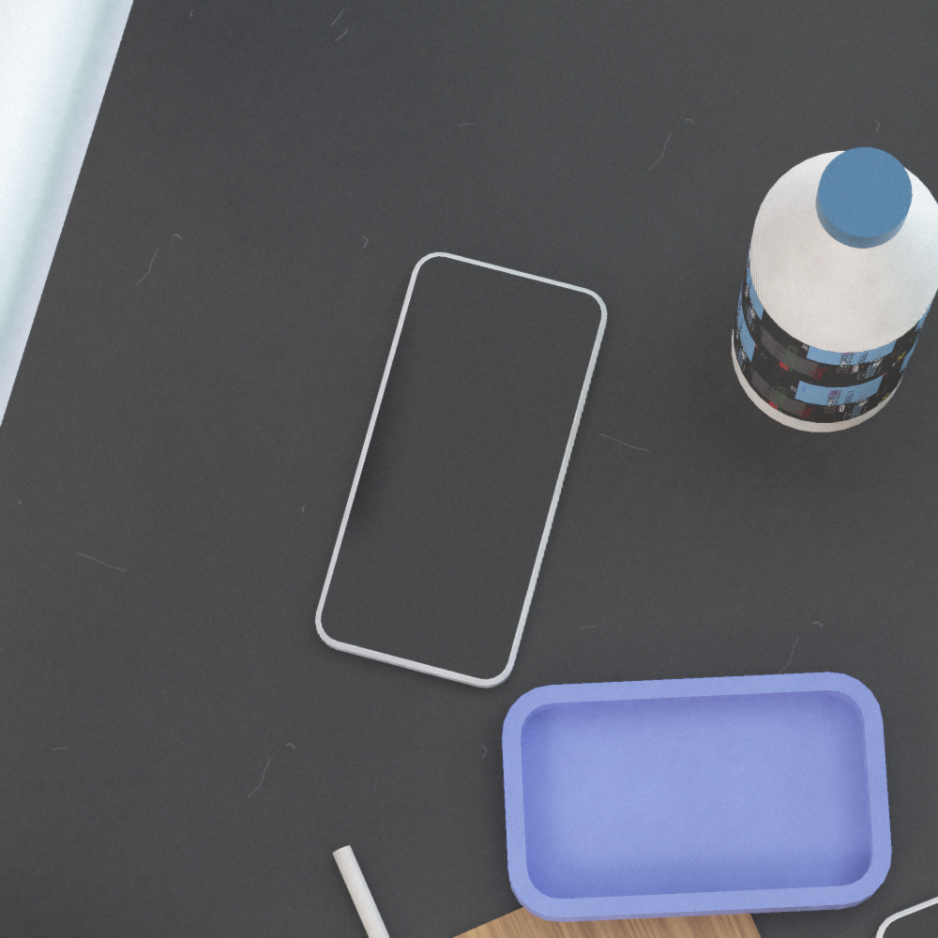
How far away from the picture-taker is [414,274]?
1426 mm

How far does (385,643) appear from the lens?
1.40 metres

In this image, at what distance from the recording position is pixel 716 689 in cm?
138.1

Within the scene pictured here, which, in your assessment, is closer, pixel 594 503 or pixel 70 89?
pixel 70 89

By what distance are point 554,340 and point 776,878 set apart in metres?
0.21

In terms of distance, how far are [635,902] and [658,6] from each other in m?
0.34

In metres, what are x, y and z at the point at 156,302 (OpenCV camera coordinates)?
(-0.116, -0.062, 1.433)

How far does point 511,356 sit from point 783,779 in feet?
0.60

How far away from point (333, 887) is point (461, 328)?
0.21m

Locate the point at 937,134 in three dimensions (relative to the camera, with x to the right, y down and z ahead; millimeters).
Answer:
(175, -125, 1443)

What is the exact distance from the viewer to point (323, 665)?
1402 mm

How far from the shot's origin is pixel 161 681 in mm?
1402

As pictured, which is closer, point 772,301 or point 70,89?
point 70,89

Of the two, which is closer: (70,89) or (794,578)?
(70,89)

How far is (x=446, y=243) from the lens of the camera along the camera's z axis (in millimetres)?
1437

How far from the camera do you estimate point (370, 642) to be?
1.40m

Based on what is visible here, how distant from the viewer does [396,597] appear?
4.590ft

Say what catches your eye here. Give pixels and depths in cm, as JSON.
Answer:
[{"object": "bottle", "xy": [835, 289], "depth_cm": 126.7}, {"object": "phone", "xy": [461, 470], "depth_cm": 140.9}]
